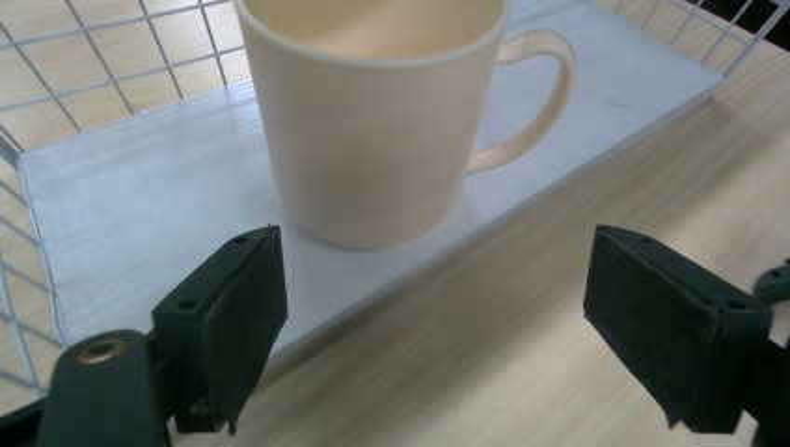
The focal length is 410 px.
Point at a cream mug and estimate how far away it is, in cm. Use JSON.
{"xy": [371, 69], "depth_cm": 10.1}
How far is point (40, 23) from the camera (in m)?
0.28
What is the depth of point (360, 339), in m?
0.17
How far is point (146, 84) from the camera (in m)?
0.25
